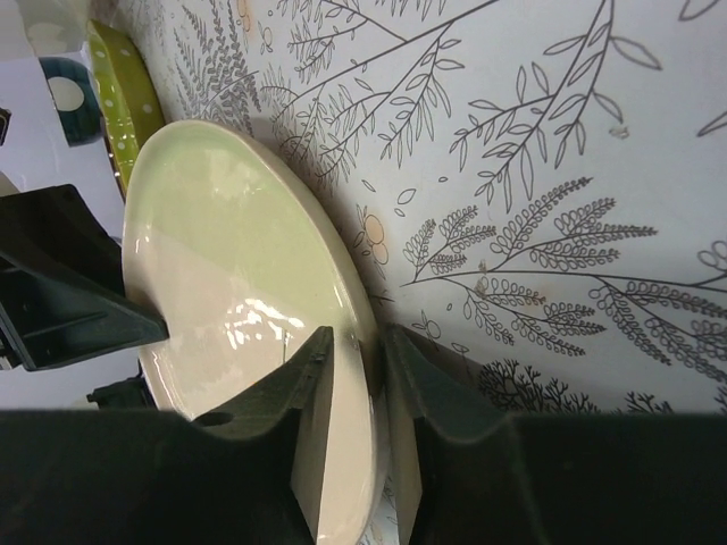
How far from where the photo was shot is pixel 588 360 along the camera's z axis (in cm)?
9.0

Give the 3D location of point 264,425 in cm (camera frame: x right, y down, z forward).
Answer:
(-1.5, 2.3, 6.8)

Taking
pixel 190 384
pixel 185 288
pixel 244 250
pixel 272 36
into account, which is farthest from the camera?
pixel 190 384

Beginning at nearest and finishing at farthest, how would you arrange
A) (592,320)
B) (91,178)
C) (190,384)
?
1. (592,320)
2. (190,384)
3. (91,178)

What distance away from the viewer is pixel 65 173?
2.539 ft

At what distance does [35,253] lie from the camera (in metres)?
0.25

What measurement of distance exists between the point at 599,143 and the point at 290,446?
0.241ft

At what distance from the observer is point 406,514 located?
99mm

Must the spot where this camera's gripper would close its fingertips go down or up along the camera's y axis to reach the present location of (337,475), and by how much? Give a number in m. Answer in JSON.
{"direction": "down", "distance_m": 0.061}

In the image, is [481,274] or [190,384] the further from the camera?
[190,384]

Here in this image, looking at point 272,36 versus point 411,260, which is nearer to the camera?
point 411,260

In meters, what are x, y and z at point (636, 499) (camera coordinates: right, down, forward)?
(0.019, 0.015, 0.031)

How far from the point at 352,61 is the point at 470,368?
92 millimetres

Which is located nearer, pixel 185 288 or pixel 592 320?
pixel 592 320

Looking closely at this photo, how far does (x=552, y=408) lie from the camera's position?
0.336 ft

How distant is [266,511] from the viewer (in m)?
0.06

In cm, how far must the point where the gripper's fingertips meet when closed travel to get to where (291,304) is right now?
4.7

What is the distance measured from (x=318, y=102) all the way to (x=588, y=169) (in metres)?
0.10

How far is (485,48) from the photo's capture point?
3.48 inches

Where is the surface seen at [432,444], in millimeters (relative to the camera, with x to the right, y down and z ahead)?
(9, 23, 61)

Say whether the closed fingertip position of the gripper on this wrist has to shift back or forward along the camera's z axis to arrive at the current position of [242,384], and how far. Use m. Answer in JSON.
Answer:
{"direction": "forward", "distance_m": 0.089}

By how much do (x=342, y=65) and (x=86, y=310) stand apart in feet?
0.73

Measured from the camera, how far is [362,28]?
0.12 meters

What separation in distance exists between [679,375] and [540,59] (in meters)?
0.06

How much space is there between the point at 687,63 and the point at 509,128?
0.03m

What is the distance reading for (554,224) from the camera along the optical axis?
0.288 ft

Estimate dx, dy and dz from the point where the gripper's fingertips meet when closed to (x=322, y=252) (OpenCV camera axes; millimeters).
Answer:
(-13, -28, 8)
